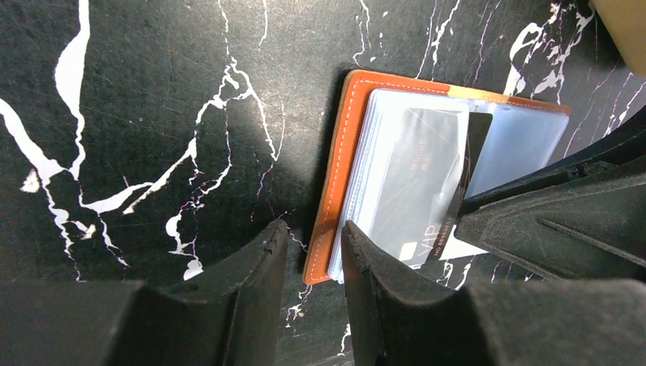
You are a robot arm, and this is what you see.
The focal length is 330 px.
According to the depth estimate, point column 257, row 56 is 11.3 centimeters from the camera.
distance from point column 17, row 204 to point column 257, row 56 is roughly 8.9 centimeters
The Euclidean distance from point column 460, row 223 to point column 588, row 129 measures 14.6 centimeters.
